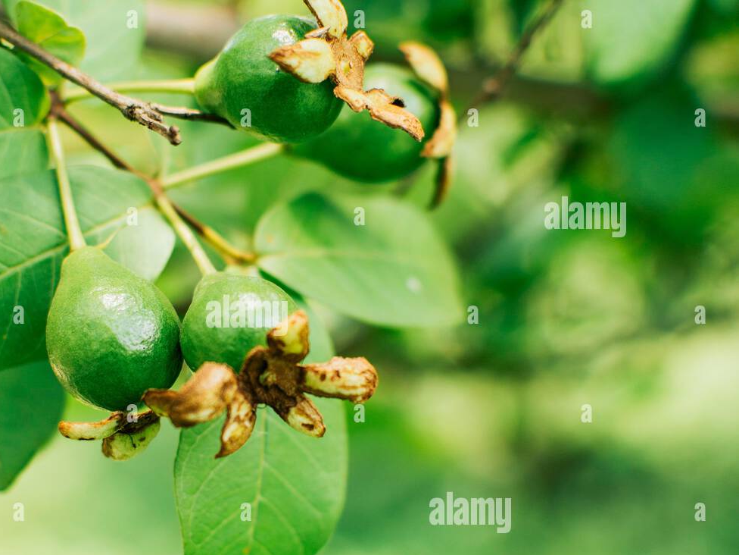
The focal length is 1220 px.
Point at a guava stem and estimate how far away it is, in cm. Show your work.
Pixel: (63, 186)
Endpoints: (49, 117), (78, 249)
Apparent span = √((78 − 49)² + (249 − 117)²) = 135 px
Physical span ≈ 2.6 cm
Depth = focal length × physical span / apparent span = 1220 × 2.6 / 135 = 23.5 cm
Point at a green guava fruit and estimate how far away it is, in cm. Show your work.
Pixel: (110, 333)
Endpoints: (76, 250), (139, 402)
Apparent span = √((139 − 76)² + (402 − 250)²) = 165 px
Physical span ≈ 2.8 cm
Depth = focal length × physical span / apparent span = 1220 × 2.8 / 165 = 20.7 cm
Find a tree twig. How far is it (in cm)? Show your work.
Pixel: (152, 183)
Endpoints: (52, 105), (251, 262)
Apparent span = √((251 − 52)² + (262 − 105)²) = 253 px
Physical span ≈ 5.4 cm
Depth = focal length × physical span / apparent span = 1220 × 5.4 / 253 = 26.0 cm
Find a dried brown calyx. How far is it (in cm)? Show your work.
Pixel: (266, 388)
Endpoints: (154, 410), (372, 366)
Apparent span = √((372 − 154)² + (410 − 366)²) = 222 px
Physical span ≈ 3.7 cm
Depth = focal length × physical span / apparent span = 1220 × 3.7 / 222 = 20.3 cm
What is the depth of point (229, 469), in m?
0.248
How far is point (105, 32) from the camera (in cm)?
27.1
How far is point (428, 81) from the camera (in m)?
0.261
